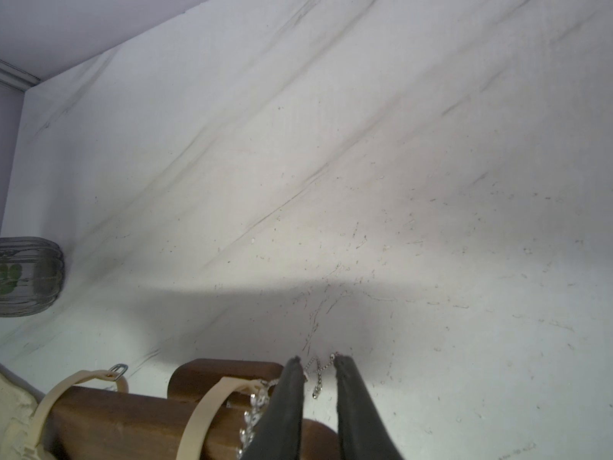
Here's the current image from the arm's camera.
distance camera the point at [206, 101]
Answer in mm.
297 millimetres

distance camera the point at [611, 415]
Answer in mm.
133 millimetres

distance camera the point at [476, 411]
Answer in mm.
159 millimetres

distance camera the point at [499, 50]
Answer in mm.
174 millimetres

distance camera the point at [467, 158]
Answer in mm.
176 millimetres

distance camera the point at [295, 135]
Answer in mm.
239 millimetres

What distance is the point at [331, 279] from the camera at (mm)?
209 millimetres

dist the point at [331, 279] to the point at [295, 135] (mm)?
127 millimetres

